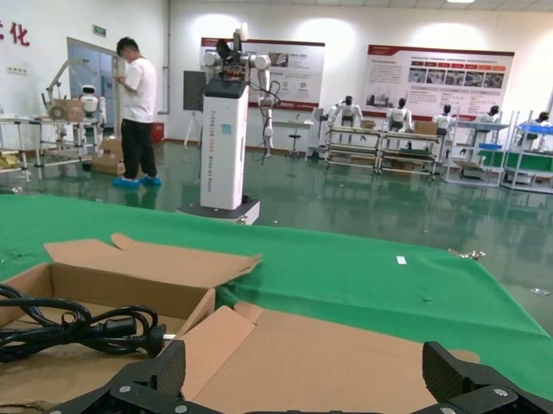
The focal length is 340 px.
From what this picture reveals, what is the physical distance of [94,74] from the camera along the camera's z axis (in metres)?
5.440

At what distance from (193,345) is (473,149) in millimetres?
6161

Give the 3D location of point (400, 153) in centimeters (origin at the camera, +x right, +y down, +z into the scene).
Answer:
(207.7, -94.0, 574.6)

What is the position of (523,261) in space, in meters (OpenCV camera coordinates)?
(1.996, 0.430, 2.729)

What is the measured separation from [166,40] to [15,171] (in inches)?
157.95

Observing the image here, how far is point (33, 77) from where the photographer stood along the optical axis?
468.4 cm

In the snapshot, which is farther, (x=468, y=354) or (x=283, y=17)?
(x=283, y=17)

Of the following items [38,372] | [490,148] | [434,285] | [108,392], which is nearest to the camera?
[108,392]

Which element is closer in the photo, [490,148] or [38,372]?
[38,372]

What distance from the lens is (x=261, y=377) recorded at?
344 mm

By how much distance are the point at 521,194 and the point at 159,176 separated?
526.0cm

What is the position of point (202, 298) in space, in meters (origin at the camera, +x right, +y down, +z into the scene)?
(-0.096, 0.114, 0.430)

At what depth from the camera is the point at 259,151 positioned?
245.42 inches

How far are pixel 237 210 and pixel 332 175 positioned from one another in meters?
3.002

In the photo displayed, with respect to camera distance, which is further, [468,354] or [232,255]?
[232,255]

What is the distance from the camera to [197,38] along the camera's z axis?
6379 millimetres

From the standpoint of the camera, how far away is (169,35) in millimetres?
6498

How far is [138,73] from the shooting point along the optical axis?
3391 mm

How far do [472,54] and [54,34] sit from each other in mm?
6546

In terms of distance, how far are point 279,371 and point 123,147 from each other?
13.376 ft

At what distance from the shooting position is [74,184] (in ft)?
13.411

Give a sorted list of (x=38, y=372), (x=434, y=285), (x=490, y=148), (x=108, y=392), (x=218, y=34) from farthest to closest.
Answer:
(x=218, y=34), (x=490, y=148), (x=434, y=285), (x=38, y=372), (x=108, y=392)

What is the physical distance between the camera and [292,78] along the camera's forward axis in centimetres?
619.0
